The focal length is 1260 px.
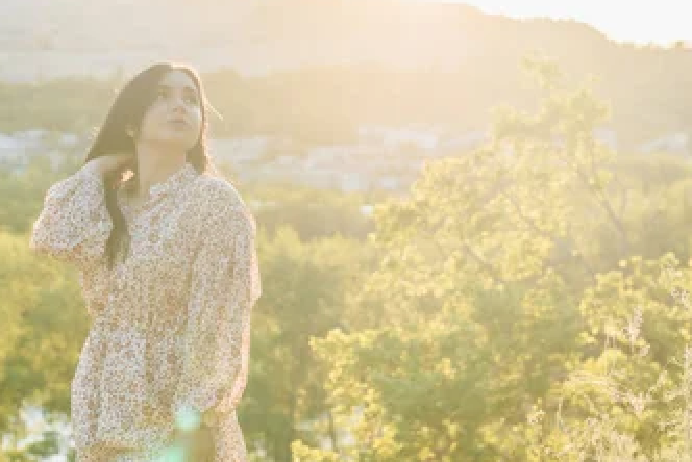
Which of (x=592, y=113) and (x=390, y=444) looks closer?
(x=390, y=444)

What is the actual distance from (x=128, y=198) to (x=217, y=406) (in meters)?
0.84

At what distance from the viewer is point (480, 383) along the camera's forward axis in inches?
592

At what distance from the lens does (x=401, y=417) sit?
1458cm

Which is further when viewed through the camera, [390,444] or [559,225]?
[559,225]

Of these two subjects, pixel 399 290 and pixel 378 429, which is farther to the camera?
pixel 399 290

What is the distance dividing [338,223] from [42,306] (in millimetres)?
26653

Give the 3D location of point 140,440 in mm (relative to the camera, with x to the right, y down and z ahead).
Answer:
(-620, 632, 3799)

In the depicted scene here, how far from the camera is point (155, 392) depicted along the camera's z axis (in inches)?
152

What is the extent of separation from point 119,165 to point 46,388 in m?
30.4

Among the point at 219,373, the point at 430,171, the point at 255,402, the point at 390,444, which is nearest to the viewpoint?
the point at 219,373

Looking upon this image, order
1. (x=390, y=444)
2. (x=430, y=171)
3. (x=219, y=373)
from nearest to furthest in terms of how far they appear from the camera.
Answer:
(x=219, y=373) < (x=390, y=444) < (x=430, y=171)

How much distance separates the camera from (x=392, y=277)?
19.1 meters

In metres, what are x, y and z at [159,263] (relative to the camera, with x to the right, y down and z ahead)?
(-0.59, 0.10, 3.93)

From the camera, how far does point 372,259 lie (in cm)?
4110

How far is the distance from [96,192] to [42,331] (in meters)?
32.2

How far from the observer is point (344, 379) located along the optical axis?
51.9 feet

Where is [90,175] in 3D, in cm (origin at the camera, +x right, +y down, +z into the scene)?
(-85, -18, 415)

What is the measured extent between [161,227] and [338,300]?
31.9m

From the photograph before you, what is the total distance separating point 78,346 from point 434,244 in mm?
18812

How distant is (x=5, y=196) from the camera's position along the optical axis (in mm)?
58036

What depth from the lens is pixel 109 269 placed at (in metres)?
4.03

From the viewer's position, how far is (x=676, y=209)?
36060 millimetres
